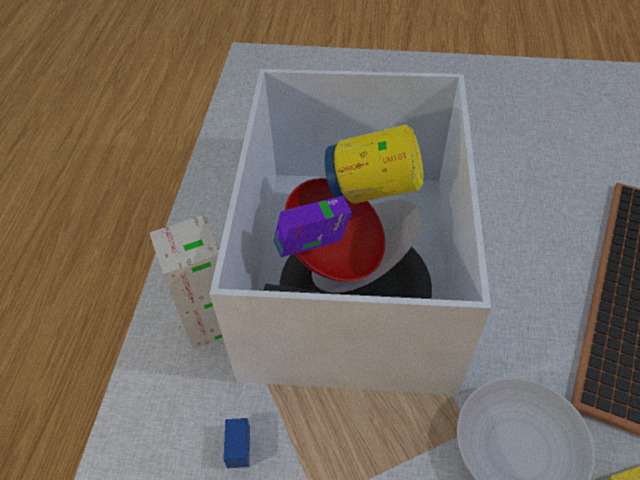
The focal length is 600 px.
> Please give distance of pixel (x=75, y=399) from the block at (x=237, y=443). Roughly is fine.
1.05 metres
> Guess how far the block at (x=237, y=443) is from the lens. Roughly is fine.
0.74 metres
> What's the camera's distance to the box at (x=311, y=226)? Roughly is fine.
0.73 metres
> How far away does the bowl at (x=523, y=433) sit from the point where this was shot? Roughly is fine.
0.76 metres
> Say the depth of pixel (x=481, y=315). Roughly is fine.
0.64 metres
